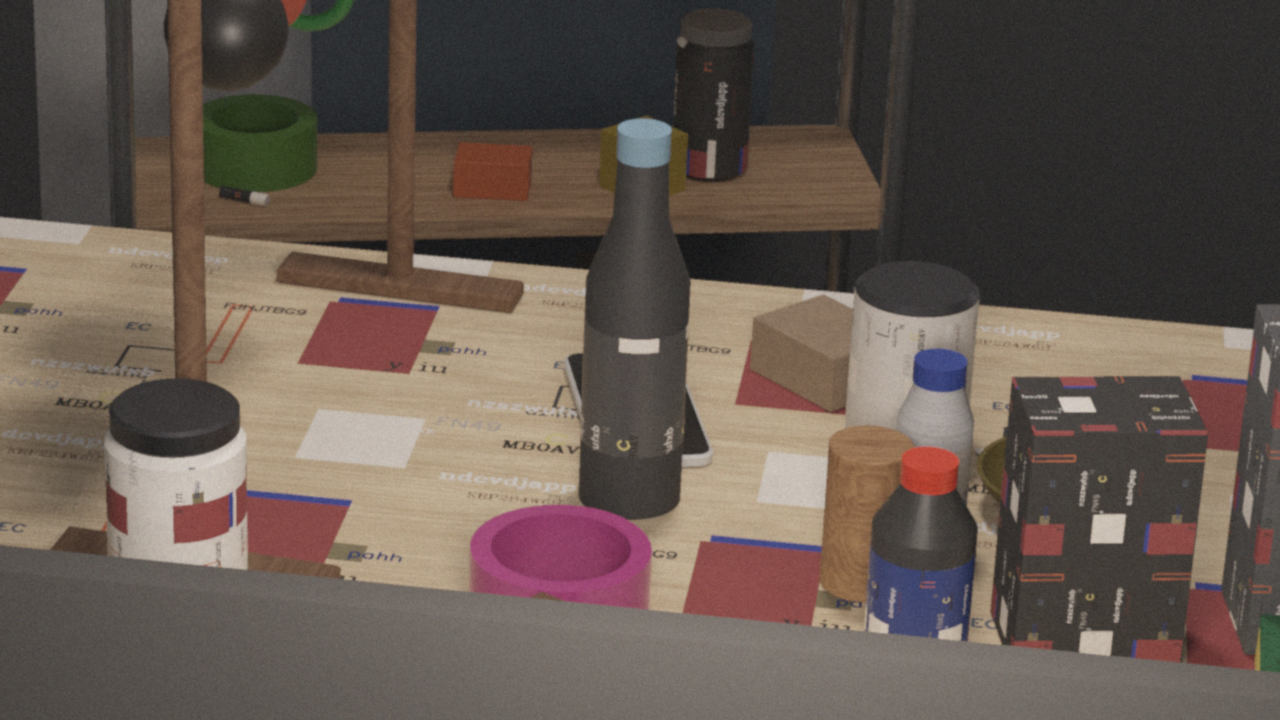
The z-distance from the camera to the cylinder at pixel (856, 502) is 1.93 meters.
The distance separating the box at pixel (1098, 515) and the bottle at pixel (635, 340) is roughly 0.29 meters.
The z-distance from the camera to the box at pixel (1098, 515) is 1.85 meters.
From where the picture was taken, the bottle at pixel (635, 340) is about 1.99 meters away.
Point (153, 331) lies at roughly 2.24 meters from the camera.
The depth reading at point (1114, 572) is 1.87 meters.
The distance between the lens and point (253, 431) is 2.12 meters.
